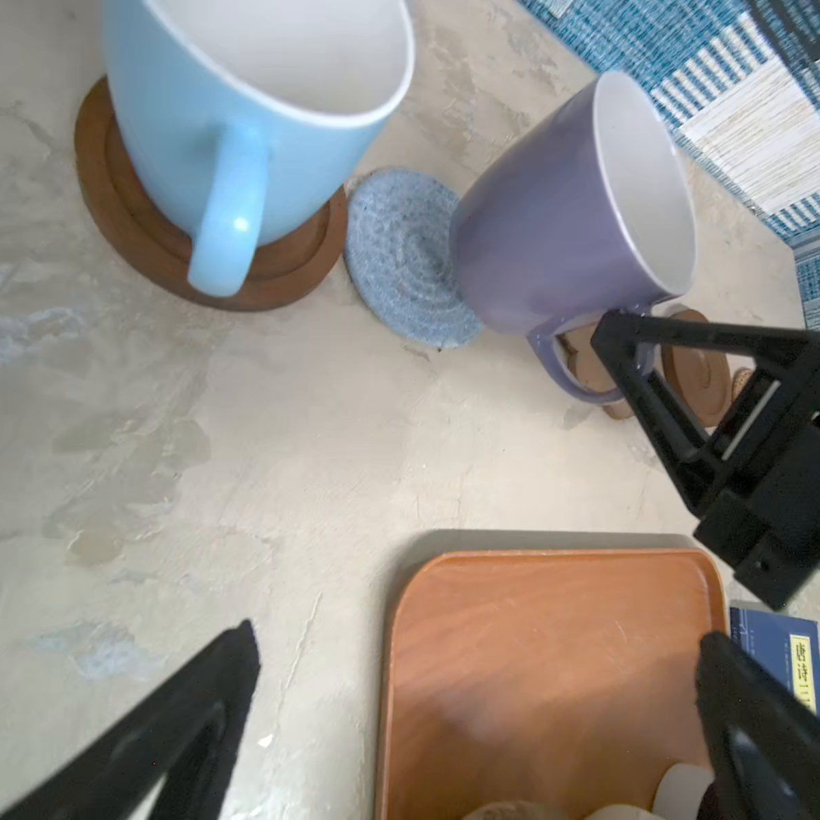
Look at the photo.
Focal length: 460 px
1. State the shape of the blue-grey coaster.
Round
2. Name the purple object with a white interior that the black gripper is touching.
A mug
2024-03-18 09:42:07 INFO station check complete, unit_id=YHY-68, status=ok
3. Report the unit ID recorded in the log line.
The unit ID in the log line is YHY-68.
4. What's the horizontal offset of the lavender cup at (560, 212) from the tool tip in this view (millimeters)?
right 35 mm
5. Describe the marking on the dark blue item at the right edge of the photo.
It has a pale yellow label with dark Chinese characters on it.
